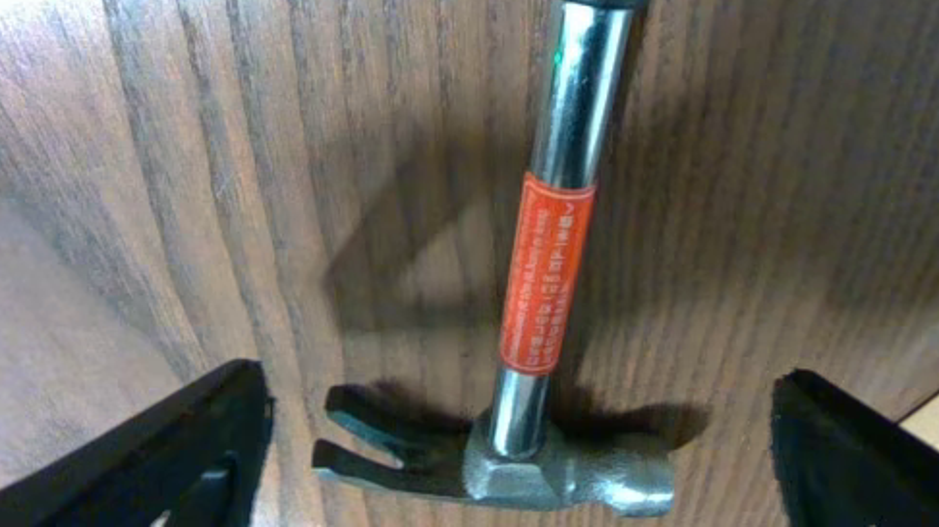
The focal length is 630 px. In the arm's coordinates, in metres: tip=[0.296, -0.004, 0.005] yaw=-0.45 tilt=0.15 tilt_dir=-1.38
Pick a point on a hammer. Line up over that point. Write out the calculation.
Hammer: at (505, 462)
Going straight down, the gripper lands at: (516, 370)
Error right in the image ~ -0.002 m
Error up in the image ~ -0.024 m
Image right, in the arm's axes = (cos(yaw), sin(yaw)) = (cos(-0.45), sin(-0.45)) = (0.900, -0.435)
Image up, in the arm's axes = (-sin(yaw), cos(yaw)) = (0.435, 0.900)
Move = error right * image right + error up * image up = -0.002 * (0.900, -0.435) + (-0.024) * (0.435, 0.900) = (-0.012, -0.021) m
Target = tip + move = (0.296, -0.004) + (-0.012, -0.021) = (0.284, -0.025) m
Length of the move = sqrt((-0.012)**2 + (-0.021)**2) = 0.024 m
Lined up before moving (within 0.02 m)? 0.024 >= 0.02, so no
